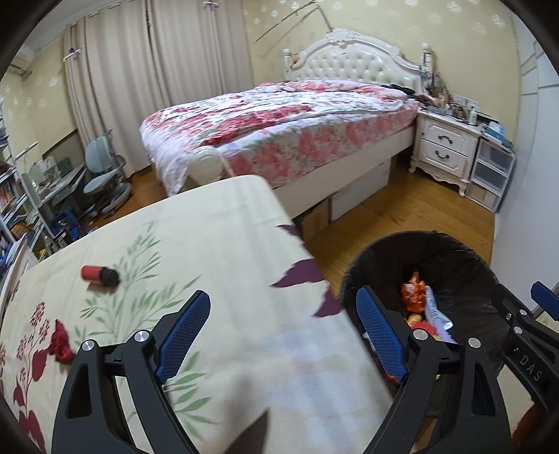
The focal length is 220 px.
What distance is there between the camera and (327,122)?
2.376 ft

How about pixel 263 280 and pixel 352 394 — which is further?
pixel 263 280

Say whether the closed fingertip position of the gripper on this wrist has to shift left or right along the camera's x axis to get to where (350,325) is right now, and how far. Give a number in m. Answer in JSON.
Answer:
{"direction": "right", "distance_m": 0.055}

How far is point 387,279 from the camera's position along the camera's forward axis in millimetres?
306

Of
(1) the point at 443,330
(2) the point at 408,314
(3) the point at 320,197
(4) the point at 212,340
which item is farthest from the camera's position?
(3) the point at 320,197

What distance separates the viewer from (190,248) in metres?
0.224

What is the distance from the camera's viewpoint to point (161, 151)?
2.182 ft

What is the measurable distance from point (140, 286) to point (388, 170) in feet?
5.070

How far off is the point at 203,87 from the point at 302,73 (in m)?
1.289

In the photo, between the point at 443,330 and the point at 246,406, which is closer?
the point at 246,406

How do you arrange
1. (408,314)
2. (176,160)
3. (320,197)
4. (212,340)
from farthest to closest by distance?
(320,197) → (176,160) → (408,314) → (212,340)

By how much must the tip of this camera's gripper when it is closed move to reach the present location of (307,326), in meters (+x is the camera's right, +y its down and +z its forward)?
(0.020, 0.034, 0.021)

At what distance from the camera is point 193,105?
1589mm

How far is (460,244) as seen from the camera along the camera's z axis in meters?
0.253

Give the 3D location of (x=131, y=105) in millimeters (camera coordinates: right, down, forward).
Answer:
(-1774, -1532, 1727)

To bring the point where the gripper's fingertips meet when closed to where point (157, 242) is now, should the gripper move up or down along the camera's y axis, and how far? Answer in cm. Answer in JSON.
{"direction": "up", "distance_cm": 2.5}

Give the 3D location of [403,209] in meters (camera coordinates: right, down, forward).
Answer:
(0.774, -0.161, 1.195)

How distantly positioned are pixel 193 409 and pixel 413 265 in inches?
14.41

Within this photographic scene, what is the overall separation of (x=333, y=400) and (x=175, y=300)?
156 millimetres

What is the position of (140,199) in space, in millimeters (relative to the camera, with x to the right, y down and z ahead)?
(-1382, -344, 1770)

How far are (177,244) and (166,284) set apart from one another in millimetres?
56

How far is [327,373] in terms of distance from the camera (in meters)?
0.123

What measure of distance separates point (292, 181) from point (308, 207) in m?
0.172

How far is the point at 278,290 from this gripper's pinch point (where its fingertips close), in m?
0.048

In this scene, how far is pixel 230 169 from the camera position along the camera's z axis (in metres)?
0.543

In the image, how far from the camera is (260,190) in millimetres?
303

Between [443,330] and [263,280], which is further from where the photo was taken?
[443,330]
